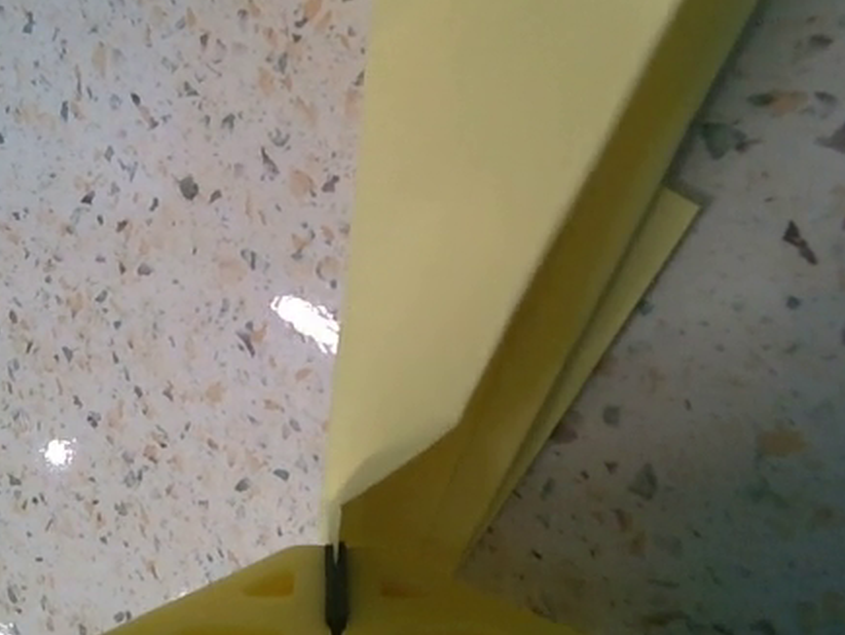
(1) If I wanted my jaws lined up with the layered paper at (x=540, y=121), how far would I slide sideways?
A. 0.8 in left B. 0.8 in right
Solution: B
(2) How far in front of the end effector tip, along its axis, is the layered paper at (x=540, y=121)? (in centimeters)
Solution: 0.9 cm
